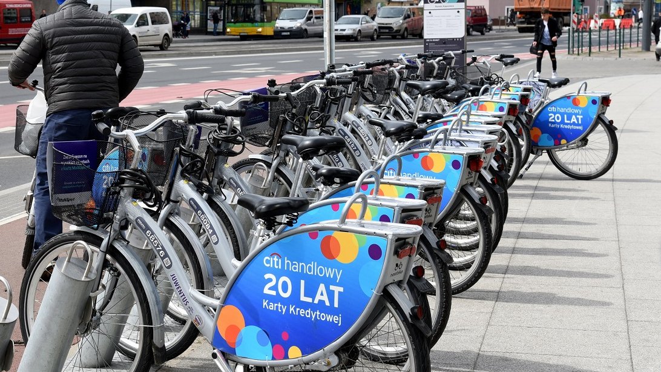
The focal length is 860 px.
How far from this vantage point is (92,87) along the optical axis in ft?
16.8

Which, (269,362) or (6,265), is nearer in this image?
(269,362)

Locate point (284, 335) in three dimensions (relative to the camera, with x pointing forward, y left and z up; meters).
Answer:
(3.25, 0.17, -0.57)

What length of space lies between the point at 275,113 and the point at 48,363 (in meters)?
2.45

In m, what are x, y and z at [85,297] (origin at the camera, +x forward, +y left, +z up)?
(3.57, 1.02, -0.47)

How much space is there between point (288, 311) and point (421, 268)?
53 cm

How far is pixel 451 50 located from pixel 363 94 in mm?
6811

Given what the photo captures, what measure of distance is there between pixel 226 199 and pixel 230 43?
37243 mm

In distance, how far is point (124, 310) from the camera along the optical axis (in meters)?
3.79

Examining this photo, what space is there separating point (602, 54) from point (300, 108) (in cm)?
2803

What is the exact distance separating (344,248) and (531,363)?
1.53 meters

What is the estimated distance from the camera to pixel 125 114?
4.03m

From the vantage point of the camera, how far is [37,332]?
353cm

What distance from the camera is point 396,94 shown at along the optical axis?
8.48m

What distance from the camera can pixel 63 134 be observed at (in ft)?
16.6

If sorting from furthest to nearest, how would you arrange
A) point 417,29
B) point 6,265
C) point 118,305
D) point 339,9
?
point 339,9, point 417,29, point 6,265, point 118,305

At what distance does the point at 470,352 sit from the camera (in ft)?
14.1

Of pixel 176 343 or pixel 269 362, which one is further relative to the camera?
pixel 176 343

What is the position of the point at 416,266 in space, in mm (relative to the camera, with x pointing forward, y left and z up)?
(3311, -334, -310)

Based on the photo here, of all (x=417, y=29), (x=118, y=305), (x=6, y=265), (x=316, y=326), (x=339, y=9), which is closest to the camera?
(x=316, y=326)

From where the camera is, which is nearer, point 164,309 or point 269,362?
point 269,362

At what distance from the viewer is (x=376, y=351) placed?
11.5ft

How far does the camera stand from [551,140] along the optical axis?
8.66 meters
